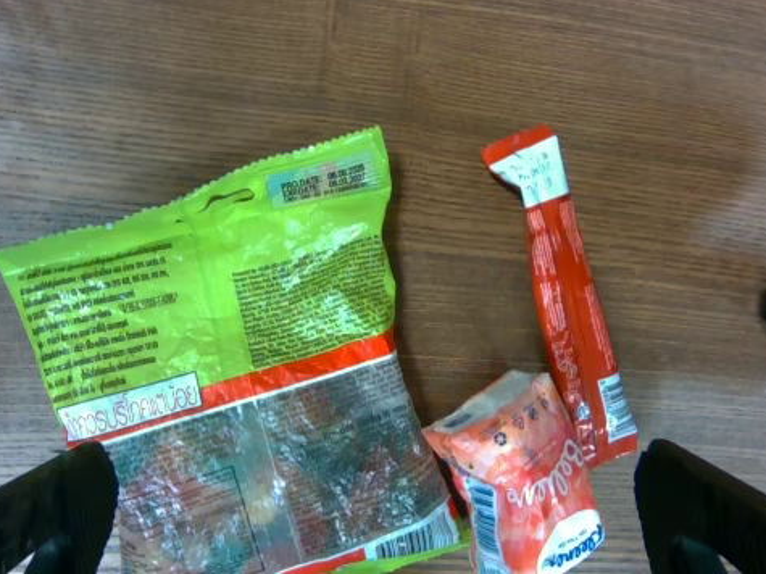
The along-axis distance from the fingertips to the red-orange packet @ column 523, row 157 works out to 14.8 cm.
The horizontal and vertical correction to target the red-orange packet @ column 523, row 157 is 6.0 cm right and 2.4 cm up.
